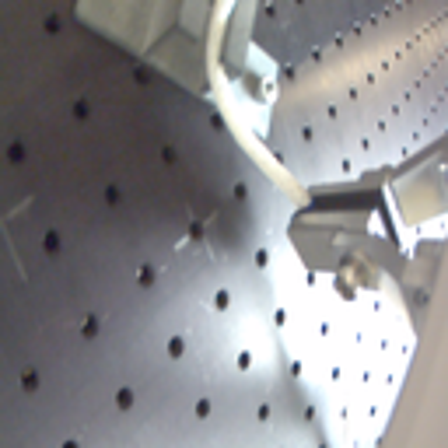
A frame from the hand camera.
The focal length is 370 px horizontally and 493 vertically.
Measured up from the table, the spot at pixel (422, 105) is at 0 mm.
